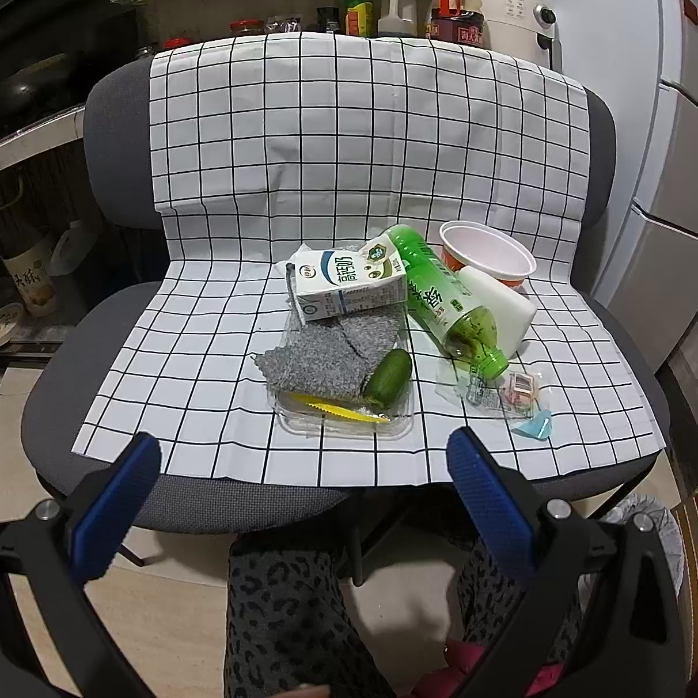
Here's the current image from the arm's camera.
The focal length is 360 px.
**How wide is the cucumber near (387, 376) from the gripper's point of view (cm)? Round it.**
3 centimetres

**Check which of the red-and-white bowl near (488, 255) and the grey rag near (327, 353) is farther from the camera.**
The red-and-white bowl

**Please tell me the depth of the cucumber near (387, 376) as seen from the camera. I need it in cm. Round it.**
31 centimetres

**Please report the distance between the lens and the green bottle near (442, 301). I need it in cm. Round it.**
35 centimetres

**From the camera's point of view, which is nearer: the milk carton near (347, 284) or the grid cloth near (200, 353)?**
The milk carton

